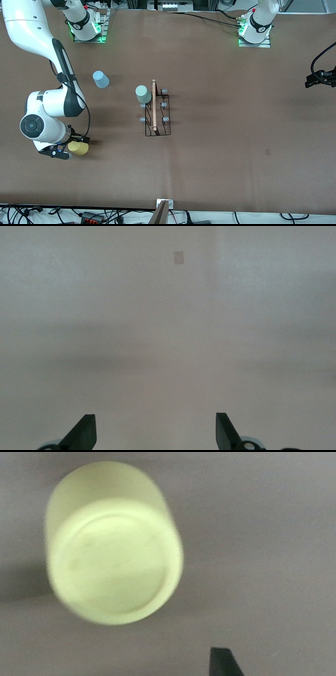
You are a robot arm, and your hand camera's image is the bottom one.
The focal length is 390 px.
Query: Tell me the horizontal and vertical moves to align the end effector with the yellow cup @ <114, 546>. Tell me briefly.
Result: About 0.007m right and 0.047m up.
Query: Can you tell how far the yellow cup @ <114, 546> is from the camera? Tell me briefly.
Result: I'd estimate 0.157m.
